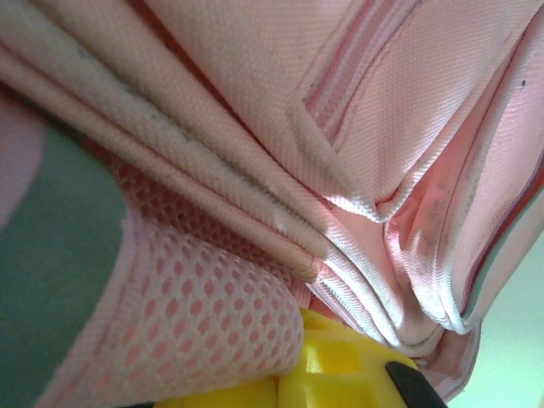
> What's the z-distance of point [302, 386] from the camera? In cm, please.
5.6 centimetres
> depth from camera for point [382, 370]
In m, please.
0.060 metres
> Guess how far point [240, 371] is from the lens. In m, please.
0.054 metres
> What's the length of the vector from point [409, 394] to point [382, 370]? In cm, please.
0.7 centimetres
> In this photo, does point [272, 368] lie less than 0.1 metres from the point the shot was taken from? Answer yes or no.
Yes
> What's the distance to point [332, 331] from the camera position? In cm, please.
7.5 centimetres
